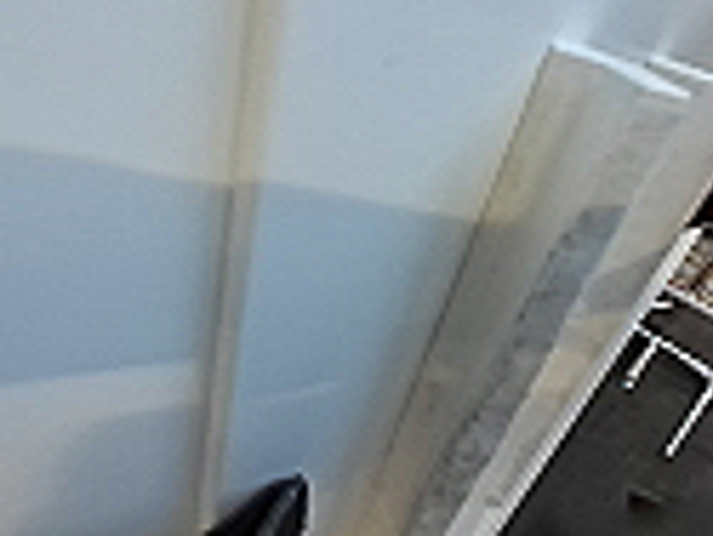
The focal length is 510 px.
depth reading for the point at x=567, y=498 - 1.35 meters
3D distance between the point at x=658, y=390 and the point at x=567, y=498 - 0.72 meters
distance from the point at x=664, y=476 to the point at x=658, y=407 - 0.32 meters
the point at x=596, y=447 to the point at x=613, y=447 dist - 0.06 meters
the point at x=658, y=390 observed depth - 1.80 meters
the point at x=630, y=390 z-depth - 1.78 meters
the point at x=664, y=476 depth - 1.47 meters
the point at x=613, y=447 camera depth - 1.53 meters
